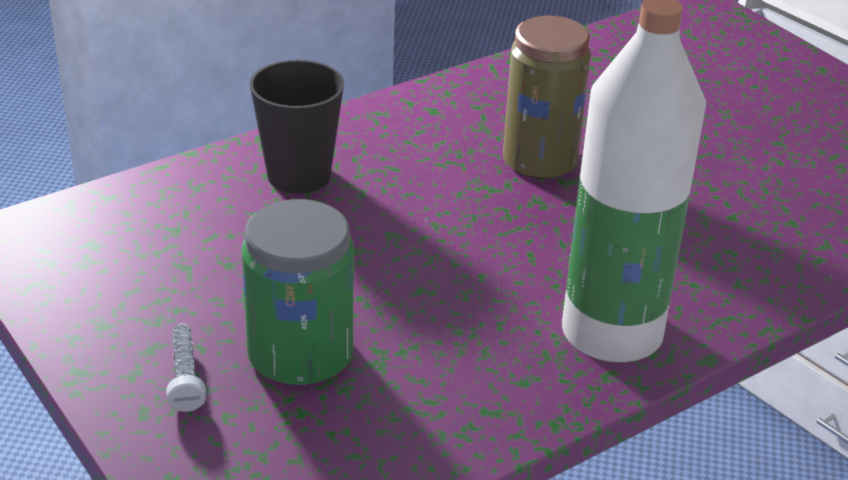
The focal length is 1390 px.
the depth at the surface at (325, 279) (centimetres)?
106.8 cm.
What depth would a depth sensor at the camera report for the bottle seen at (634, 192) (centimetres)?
106.5 cm.
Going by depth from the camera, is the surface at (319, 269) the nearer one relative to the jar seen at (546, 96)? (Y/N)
Y.
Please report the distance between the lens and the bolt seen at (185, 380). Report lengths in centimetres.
108.8 cm.
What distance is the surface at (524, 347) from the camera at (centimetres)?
117.9 cm.
